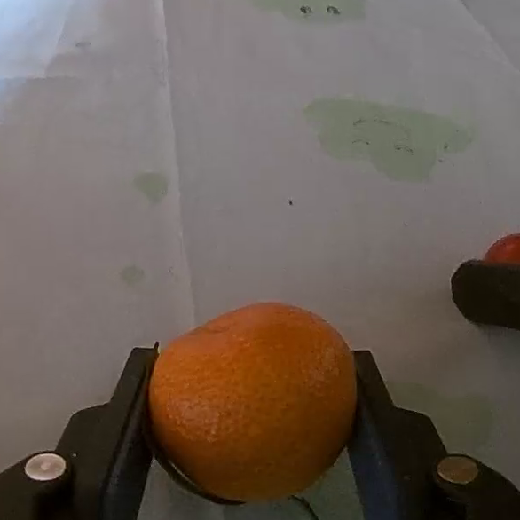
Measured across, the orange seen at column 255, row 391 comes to 0.037 meters.
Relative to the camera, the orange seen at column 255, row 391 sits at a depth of 0.088 meters.
